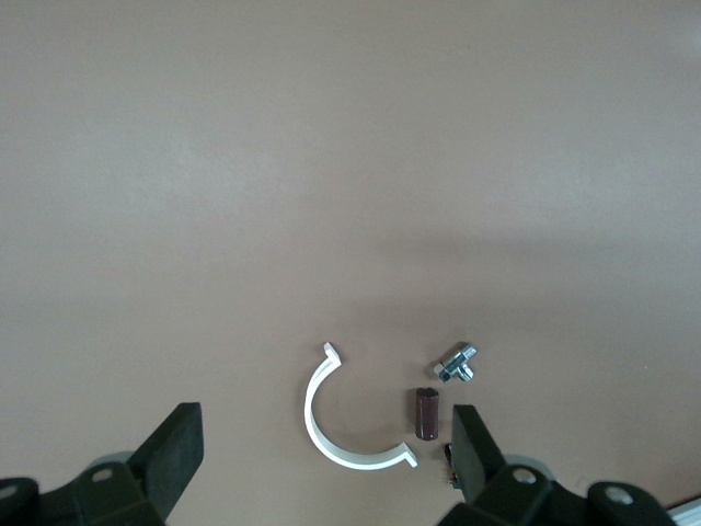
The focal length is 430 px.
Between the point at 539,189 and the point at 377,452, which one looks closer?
the point at 539,189

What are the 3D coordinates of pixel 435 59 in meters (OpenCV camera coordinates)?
(0.098, -0.249, 0.507)

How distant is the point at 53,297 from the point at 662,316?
2.596 feet

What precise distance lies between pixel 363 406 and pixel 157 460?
0.470m

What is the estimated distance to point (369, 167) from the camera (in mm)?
520

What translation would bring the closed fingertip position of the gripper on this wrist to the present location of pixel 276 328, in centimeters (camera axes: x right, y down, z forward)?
(-8.8, 1.5, 37.7)

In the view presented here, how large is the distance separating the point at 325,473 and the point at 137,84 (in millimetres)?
544

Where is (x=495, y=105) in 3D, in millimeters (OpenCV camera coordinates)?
(174, -198, 518)

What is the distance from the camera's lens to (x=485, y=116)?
0.519m

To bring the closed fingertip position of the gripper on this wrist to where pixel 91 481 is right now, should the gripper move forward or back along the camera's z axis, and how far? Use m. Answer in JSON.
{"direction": "back", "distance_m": 0.063}

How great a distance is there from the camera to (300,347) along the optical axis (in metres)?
0.547

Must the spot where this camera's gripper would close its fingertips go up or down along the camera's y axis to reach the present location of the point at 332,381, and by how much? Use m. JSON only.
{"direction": "down", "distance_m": 0.087}

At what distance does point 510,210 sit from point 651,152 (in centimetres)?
19.5

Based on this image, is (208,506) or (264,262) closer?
(264,262)

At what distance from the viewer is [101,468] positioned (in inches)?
4.15

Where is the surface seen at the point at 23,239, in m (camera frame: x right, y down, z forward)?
(-0.400, -0.034, 0.510)

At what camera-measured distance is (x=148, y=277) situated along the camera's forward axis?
52.4 centimetres

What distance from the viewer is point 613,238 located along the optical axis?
0.550m

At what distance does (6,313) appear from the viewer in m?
0.521

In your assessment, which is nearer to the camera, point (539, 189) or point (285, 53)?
point (285, 53)

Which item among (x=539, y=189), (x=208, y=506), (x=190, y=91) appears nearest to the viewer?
(x=190, y=91)

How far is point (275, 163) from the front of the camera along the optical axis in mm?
513

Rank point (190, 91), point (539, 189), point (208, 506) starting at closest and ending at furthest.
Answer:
point (190, 91) → point (539, 189) → point (208, 506)

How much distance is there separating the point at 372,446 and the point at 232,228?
341 millimetres

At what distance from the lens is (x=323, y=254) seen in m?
0.532

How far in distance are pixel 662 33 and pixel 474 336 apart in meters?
0.438

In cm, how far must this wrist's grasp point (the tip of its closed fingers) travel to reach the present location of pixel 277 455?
45.2
